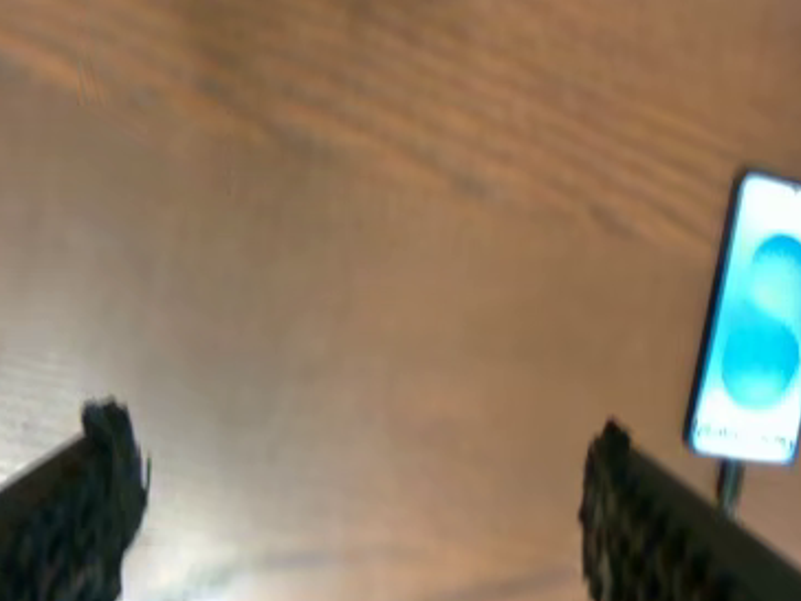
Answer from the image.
Along the tool axis, the phone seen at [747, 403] sits beyond the tool tip by twenty-five centimetres.
I need to move sideways to line up with the phone, and the move is twenty-two centimetres right.
